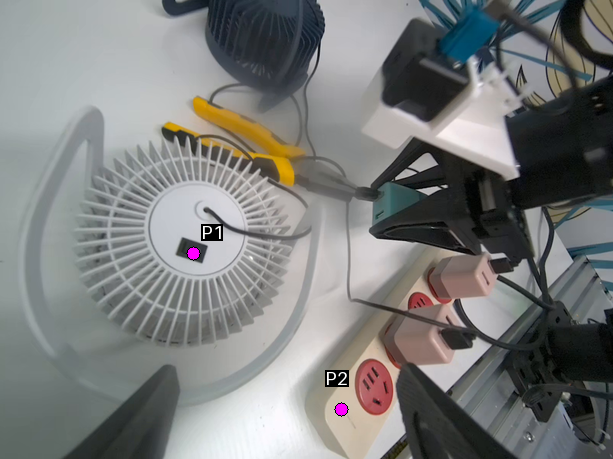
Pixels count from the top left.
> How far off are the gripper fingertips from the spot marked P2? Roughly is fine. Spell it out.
Thirteen centimetres.
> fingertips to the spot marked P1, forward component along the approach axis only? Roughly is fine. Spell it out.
Six centimetres.
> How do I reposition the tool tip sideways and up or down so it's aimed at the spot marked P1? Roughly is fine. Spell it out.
Five centimetres left; one centimetre up.
